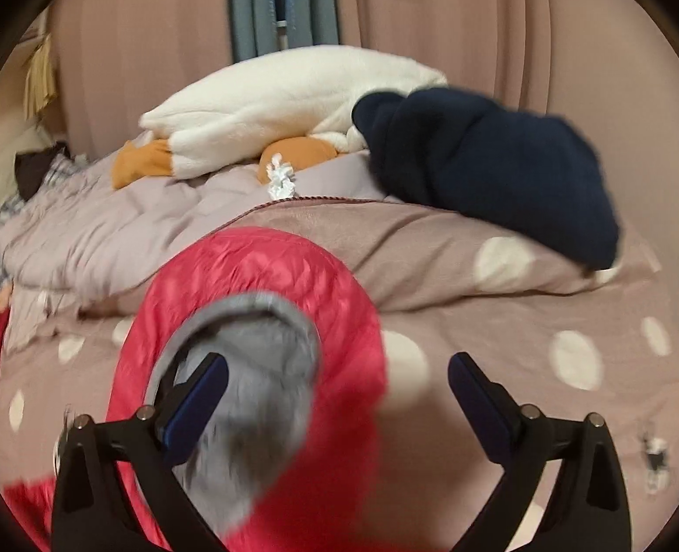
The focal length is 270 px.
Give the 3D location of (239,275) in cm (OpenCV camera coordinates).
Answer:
(-4.9, 0.0, 12.5)

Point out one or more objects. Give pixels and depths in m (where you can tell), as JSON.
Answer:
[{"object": "navy garment", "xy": [494, 177], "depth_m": 0.169}, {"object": "hood", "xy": [253, 343]}, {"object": "white plush", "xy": [276, 94], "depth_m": 0.256}, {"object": "bed", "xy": [538, 387], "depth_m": 0.153}]

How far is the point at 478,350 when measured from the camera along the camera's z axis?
0.601ft

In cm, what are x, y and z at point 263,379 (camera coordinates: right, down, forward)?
(-3.9, 5.3, 12.7)

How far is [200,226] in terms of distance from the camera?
167 millimetres

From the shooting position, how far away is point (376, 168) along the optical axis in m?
0.204

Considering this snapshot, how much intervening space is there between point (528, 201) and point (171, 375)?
10.38 inches

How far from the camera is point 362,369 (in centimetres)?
13.8

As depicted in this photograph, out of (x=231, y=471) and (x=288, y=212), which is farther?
(x=288, y=212)

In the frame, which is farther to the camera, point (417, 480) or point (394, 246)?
point (394, 246)

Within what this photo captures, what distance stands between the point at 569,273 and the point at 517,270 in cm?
6.4

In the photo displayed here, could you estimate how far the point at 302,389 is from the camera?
0.420 feet

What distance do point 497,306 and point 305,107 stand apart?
0.286m

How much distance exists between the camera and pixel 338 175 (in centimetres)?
21.4

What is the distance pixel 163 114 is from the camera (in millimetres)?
257

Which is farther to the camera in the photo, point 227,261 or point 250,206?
point 250,206

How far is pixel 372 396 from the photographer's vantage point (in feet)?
0.448

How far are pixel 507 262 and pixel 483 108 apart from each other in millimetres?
124
